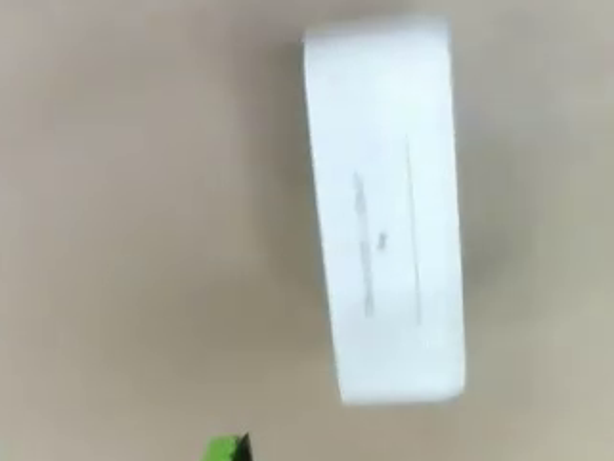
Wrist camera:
Less than 400 millimetres between the lens and the tabletop at 67,150? -> yes
From where this photo was taken, how far away is the surface at 165,65? -> 292 millimetres
Quick one: depth of the surface at 465,194? -> 302 millimetres
